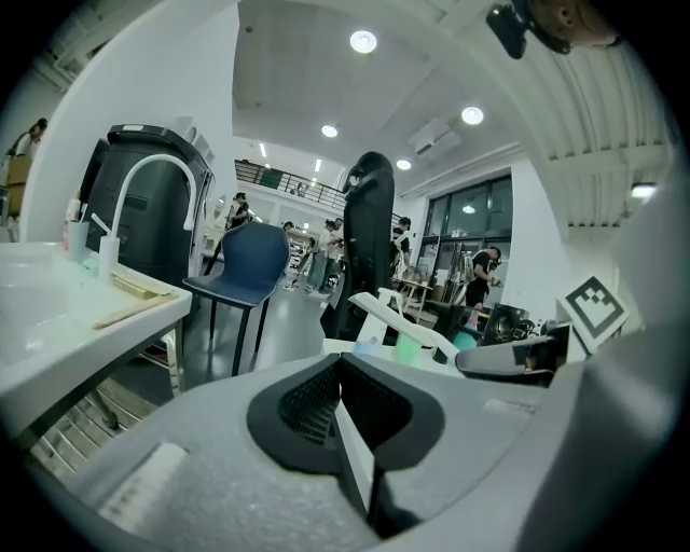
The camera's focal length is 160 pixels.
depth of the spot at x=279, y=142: 15 ft
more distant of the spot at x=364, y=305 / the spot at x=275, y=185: The spot at x=275, y=185
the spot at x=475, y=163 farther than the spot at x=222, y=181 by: 2 ft
